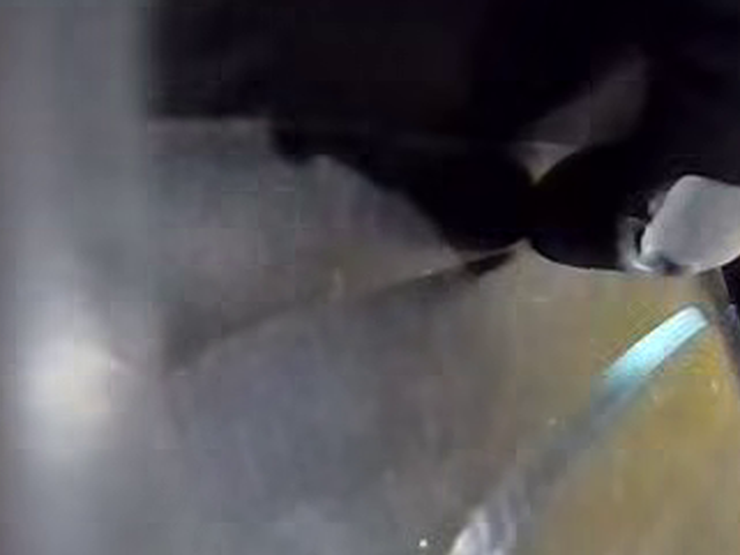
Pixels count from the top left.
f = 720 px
**Question:** Checking: how far is the surface at x=395, y=316 from my camera right now?
**Answer:** 9.5 centimetres

**Question:** Checking: how far is the surface at x=443, y=86 from my camera right now?
**Answer:** 8.2 centimetres

**Question:** Checking: how far is the surface at x=701, y=192 from my camera right now?
**Answer:** 7.4 centimetres

**Question:** Checking: how far is the surface at x=416, y=74 from my camera right now?
**Answer:** 8.0 centimetres

**Question:** Checking: how far is the surface at x=425, y=102 from my camera right now?
**Answer:** 8.4 centimetres

**Question:** Checking: how far is the surface at x=526, y=480 from my camera right now?
**Answer:** 10.4 centimetres

